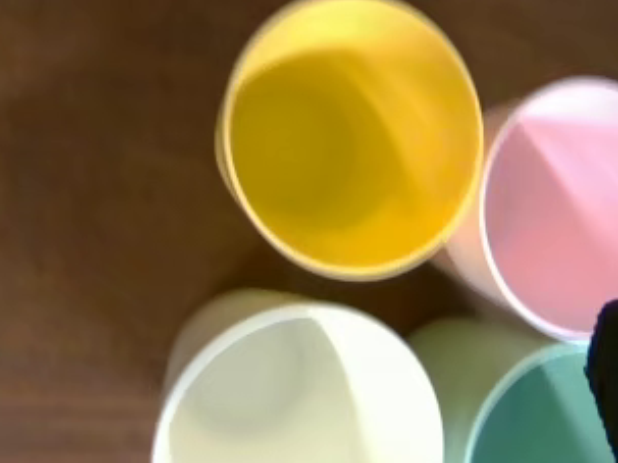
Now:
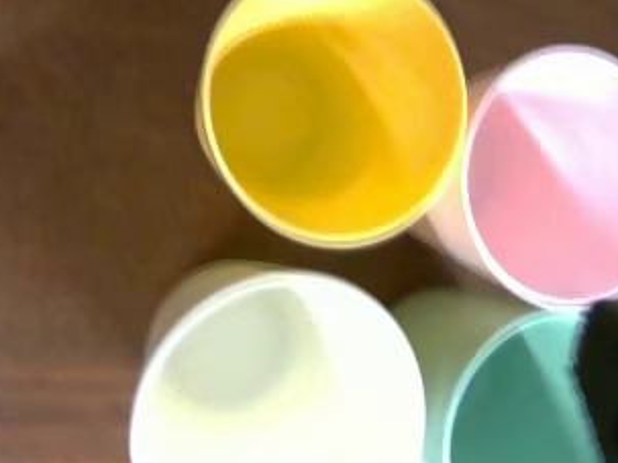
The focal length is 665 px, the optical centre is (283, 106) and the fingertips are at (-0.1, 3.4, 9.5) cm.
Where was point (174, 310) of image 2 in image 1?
[195, 339]
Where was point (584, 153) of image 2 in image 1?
[603, 184]
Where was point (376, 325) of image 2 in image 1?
[394, 355]
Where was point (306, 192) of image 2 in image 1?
[324, 225]
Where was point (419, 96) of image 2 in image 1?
[435, 129]
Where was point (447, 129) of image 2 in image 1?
[463, 163]
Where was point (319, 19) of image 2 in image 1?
[336, 52]
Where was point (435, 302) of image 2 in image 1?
[454, 332]
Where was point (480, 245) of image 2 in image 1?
[498, 277]
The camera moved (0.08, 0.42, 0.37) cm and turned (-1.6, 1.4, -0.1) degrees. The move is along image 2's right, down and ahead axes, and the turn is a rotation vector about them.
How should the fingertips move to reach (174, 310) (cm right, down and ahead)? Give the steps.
Same point in image 1: (195, 339)
Lens distortion: small
Corrected for the turn = (195, 339) rotated by (1.6, -1.4, 0.1) degrees = (179, 319)
Disparity in y = 319 - 310 = 9 px, too small to triangulate
Depth ≈ 22.1 cm
Right of the camera = (x - centre x) * depth / focal length = (174 - 283) * 22.1 / 665 = -3.6 cm
Down from the camera = (y - centre y) * depth / focal length = (310 - 106) * 22.1 / 665 = 6.8 cm
From the fingertips = (right, down, depth) - fingertips = (-3.6, 6.8, 22.1) - (-0.1, 3.4, 9.5) = (-3.5, 3.4, 12.6) cm
Between the fingers? no
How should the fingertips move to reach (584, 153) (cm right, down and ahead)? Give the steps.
Same point in image 1: (603, 184)
Lens distortion: small, but the point shifts too little to triangulate reliably
Depth ≈ 23.3 cm
Right of the camera = (x - centre x) * depth / focal length = (584 - 283) * 23.3 / 665 = 10.5 cm
Down from the camera = (y - centre y) * depth / focal length = (153 - 106) * 23.3 / 665 = 1.6 cm
From the fingertips = (right, down, depth) - fingertips = (10.5, 1.6, 23.3) - (-0.1, 3.4, 9.5) = (10.6, -1.8, 13.8) cm
Between the fingers? no
